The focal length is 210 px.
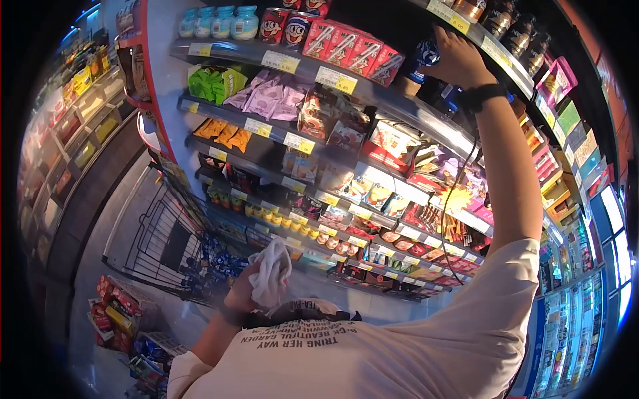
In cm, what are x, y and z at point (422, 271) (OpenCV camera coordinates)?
(58.3, 42.3, 113.8)

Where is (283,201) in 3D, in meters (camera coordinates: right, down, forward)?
(-0.193, -0.011, 0.850)

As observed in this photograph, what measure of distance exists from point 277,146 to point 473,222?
31.54 inches

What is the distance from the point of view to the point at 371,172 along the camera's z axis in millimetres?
563

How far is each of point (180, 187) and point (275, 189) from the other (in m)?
0.483

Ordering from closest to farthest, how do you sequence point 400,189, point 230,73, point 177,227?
point 230,73, point 400,189, point 177,227

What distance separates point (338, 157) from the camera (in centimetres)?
59.8

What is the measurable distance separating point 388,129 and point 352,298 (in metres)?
1.339

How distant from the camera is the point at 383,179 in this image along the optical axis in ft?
1.874

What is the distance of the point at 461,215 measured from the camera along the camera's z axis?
1.959 feet

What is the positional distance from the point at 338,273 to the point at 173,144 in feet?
4.096

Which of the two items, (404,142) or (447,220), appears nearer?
(404,142)

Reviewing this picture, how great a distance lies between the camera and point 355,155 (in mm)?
562

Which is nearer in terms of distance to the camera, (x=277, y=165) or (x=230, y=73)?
(x=230, y=73)

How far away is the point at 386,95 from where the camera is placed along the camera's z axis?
389mm

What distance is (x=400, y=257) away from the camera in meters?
0.973

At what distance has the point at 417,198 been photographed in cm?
64.7

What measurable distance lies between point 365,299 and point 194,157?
5.119 feet

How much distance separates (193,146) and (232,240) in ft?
1.994

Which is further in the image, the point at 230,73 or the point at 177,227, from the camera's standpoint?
the point at 177,227

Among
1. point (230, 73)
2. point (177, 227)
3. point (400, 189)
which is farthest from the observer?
point (177, 227)

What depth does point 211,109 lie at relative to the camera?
1.744 ft

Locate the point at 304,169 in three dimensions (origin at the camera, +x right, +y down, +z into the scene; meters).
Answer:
(-0.084, -0.115, 0.670)
